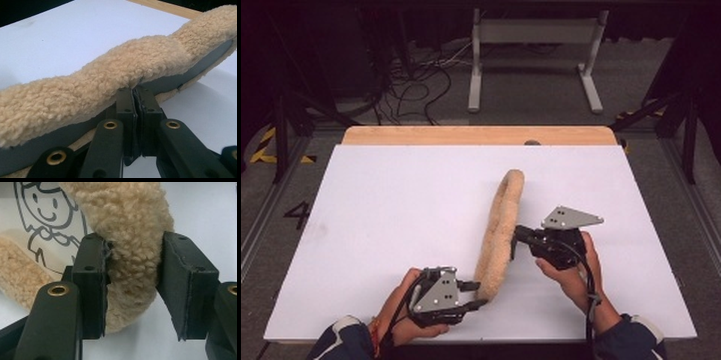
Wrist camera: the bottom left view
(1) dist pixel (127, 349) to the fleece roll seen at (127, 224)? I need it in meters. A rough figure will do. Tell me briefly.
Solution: The segment joining pixel (127, 349) and the fleece roll seen at (127, 224) has a length of 0.09m.
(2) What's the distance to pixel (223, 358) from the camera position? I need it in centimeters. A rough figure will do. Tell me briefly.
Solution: Pixel (223, 358) appears at a camera distance of 8cm.
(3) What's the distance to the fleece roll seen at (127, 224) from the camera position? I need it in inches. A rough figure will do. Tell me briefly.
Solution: The fleece roll seen at (127, 224) is at a depth of 4in.
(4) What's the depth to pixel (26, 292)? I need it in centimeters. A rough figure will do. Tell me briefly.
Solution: The distance from the camera to pixel (26, 292) is 16cm.
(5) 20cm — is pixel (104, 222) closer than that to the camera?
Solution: Yes
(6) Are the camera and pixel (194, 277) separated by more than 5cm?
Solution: Yes
